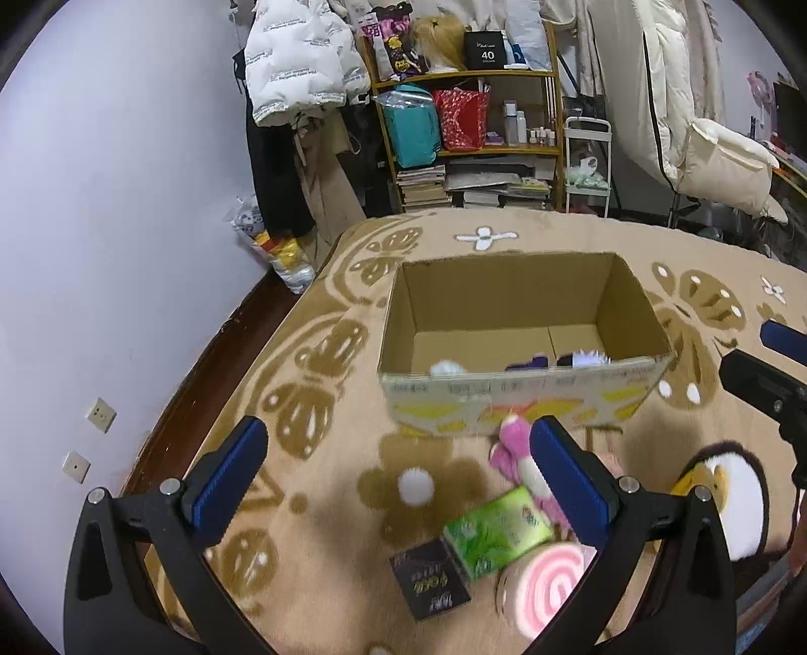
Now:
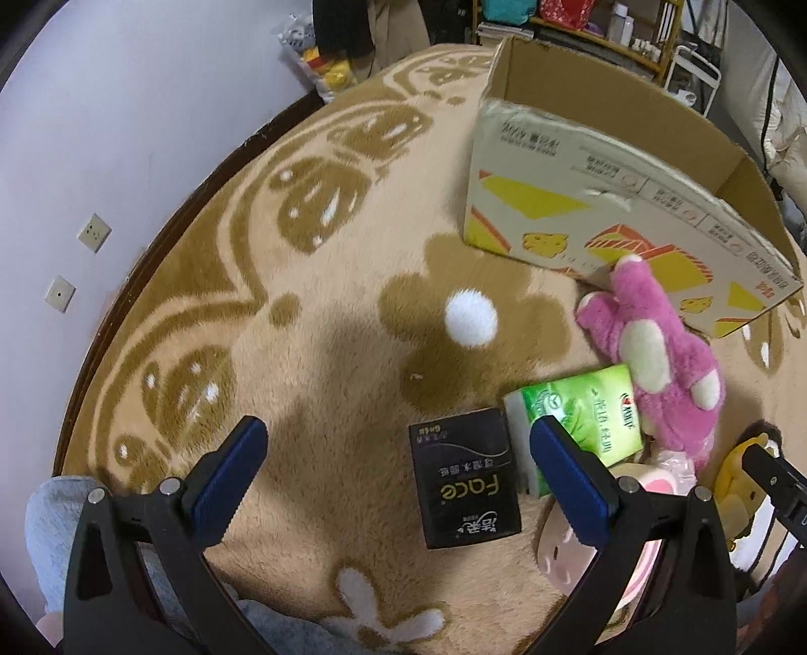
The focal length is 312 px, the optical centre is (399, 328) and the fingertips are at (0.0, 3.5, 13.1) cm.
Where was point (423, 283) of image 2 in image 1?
[381, 472]
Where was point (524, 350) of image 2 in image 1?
[454, 496]
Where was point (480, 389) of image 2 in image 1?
[429, 527]
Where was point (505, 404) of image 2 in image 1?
[443, 533]
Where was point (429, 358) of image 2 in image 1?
[394, 516]
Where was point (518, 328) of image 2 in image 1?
[448, 484]
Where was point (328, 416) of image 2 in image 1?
[341, 563]
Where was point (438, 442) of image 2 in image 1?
[406, 563]
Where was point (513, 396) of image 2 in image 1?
[444, 529]
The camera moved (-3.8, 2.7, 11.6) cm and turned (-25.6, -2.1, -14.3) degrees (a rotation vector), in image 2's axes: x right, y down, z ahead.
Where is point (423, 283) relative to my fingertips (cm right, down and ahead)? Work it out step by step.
In image 1: (381, 472)
Lens distortion: too large to triangulate
Depth: about 19.3 cm
Right of the camera = (x - centre x) * depth / focal length = (423 - 399) * 19.3 / 312 = 1.5 cm
Down from the camera = (y - centre y) * depth / focal length = (283 - 328) * 19.3 / 312 = -2.8 cm
From the fingertips = (right, down, depth) - fingertips = (1.5, -2.8, 19.3) - (0.0, 3.5, 13.1) = (1.5, -6.3, 6.2) cm
Would closing now pinch that exact spot? no
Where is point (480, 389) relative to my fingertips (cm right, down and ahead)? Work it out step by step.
In image 1: (429, 527)
Lens distortion: too large to triangulate
Depth: about 16.7 cm
Right of the camera: about 4.5 cm
Down from the camera: about 3.4 cm
From the fingertips = (right, down, depth) - fingertips = (4.5, 3.4, 16.7) - (0.0, 3.5, 13.1) = (4.5, -0.1, 3.6) cm
Would closing now pinch that exact spot? no
